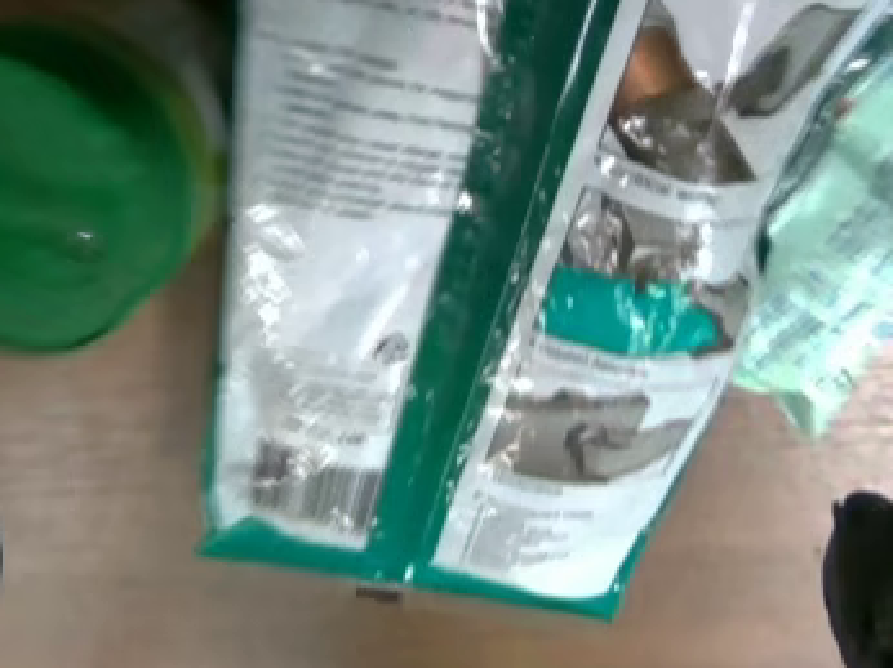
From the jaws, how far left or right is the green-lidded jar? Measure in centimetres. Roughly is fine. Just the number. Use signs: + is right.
-7
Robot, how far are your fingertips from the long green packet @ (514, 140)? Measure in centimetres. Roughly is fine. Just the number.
10
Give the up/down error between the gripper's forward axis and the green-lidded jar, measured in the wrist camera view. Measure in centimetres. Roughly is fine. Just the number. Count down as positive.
-2
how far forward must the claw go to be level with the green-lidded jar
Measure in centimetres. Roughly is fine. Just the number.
8
